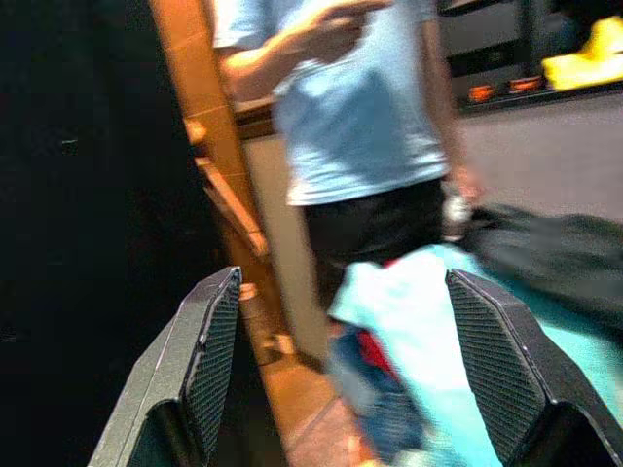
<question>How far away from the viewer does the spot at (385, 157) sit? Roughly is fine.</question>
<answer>Roughly 27 inches.</answer>
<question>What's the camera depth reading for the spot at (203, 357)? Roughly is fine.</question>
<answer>Roughly 3 inches from the viewpoint.</answer>
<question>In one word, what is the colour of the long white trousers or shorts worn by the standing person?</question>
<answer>Black</answer>
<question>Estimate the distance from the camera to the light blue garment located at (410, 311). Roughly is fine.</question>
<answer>Maybe 14 inches.</answer>
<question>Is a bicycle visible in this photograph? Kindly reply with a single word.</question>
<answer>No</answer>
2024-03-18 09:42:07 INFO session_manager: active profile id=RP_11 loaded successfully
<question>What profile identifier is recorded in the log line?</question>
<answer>The recorded profile identifier is RP_11.</answer>
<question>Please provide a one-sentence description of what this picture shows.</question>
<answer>A two-jawed gripper is held open in front of a pile of cloth and clothing, with a person in a light blue shirt standing behind it beside wooden furniture.</answer>
